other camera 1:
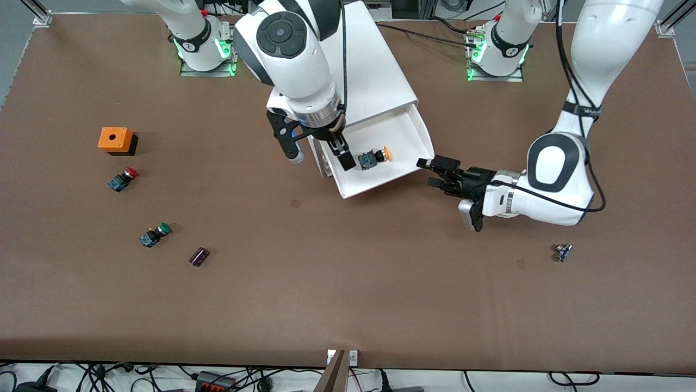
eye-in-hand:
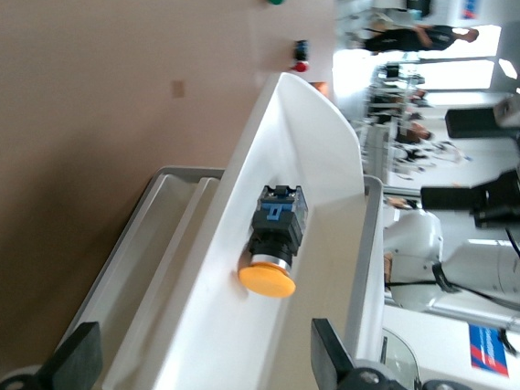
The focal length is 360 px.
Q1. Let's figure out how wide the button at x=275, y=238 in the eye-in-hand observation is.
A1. Around 37 mm across.

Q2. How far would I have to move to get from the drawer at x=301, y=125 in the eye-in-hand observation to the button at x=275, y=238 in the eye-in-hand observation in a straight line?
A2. They're about 116 mm apart.

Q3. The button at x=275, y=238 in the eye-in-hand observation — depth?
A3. Close to 260 mm.

